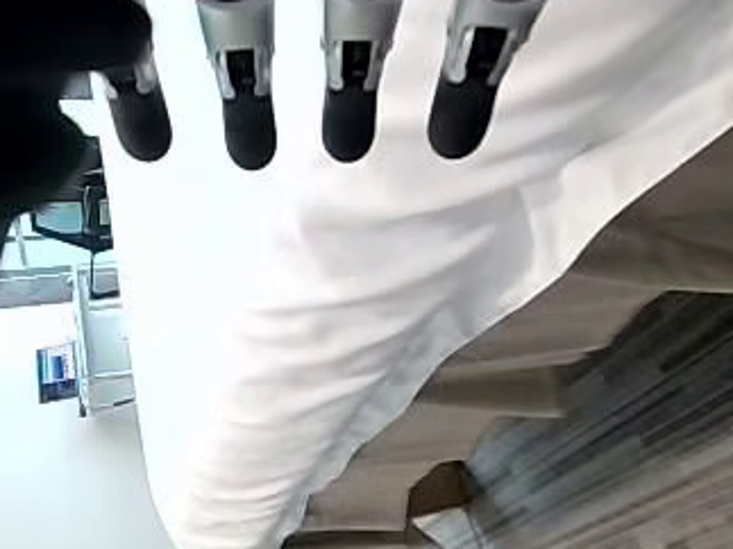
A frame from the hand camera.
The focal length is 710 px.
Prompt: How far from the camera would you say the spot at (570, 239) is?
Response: Somewhere near 34.7 cm.

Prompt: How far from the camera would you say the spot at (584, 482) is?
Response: Somewhere near 105.2 cm.

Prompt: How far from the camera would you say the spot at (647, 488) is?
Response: Somewhere near 96.3 cm.

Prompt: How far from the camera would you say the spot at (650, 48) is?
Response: Somewhere near 27.0 cm.

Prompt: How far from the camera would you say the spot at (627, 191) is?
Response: Somewhere near 30.5 cm.

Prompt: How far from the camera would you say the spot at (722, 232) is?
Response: Somewhere near 47.7 cm.

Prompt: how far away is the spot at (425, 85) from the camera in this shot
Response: The depth is 30.2 cm.

